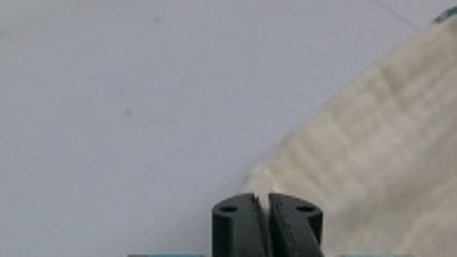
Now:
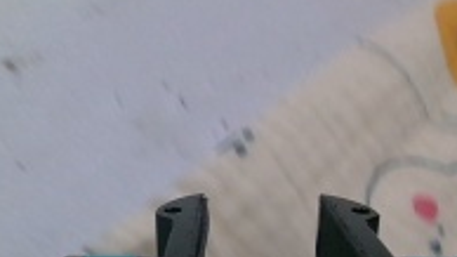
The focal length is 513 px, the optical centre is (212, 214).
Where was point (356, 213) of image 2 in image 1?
on the gripper
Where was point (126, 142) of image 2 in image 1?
out of view
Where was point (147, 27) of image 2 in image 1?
out of view
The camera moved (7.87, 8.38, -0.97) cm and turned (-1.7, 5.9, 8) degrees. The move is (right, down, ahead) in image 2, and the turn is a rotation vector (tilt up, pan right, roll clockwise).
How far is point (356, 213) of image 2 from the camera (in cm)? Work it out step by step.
In image 1: it moves with the camera, so can't triangulate
Depth: about 9.6 cm
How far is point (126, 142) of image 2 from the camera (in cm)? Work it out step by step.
In image 1: out of view, so can't triangulate
Depth: about 15.9 cm
